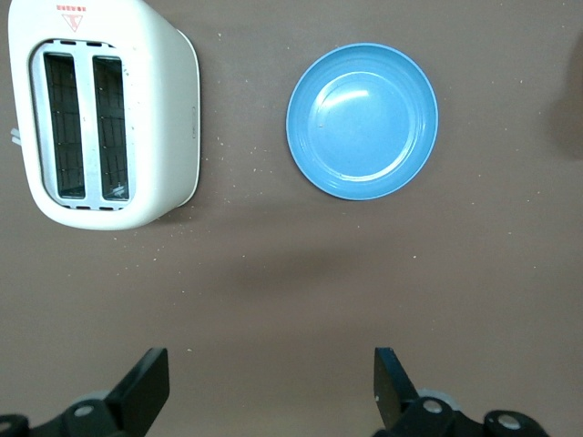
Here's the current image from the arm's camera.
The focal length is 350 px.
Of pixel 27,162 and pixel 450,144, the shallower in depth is pixel 27,162.
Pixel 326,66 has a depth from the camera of 449 mm.
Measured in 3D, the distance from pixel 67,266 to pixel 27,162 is 245 mm.
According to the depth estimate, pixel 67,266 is 519 mm from the camera.
